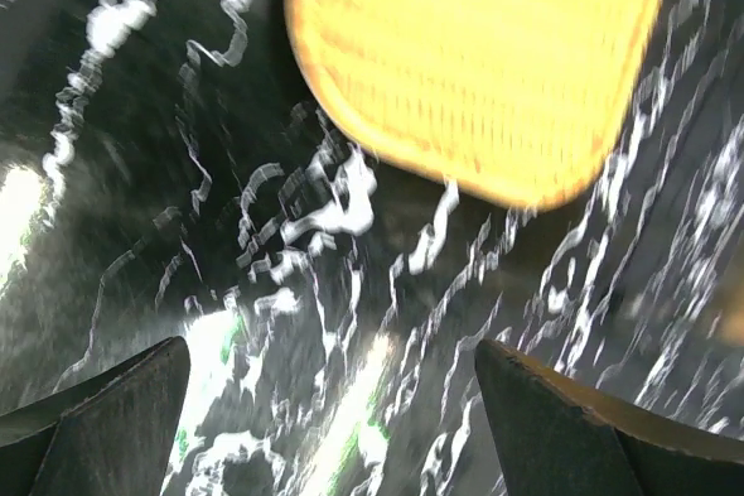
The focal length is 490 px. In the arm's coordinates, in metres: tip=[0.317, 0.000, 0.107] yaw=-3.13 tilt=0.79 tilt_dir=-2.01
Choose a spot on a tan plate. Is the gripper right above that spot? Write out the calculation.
Tan plate: pixel (489, 86)
Going straight down, the gripper lands at: (255, 296)
Offset right in the image ≈ 0.123 m
Offset up in the image ≈ 0.106 m
Image right, in the arm's axes = (cos(yaw), sin(yaw)) = (cos(-3.13), sin(-3.13)) = (-1.000, -0.012)
Image up, in the arm's axes = (-sin(yaw), cos(yaw)) = (0.012, -1.000)
Move = offset right · image right + offset up · image up = 0.123 · (-1.000, -0.012) + 0.106 · (0.012, -1.000) = (-0.122, -0.107) m
Goal = tip + move = (0.317, 0.000) + (-0.122, -0.107) = (0.195, -0.107) m
Distance to move = √((-0.122)² + (-0.107)²) = 0.162 m
Lined up (within 0.02 m)? 0.162 ≥ 0.02, so no
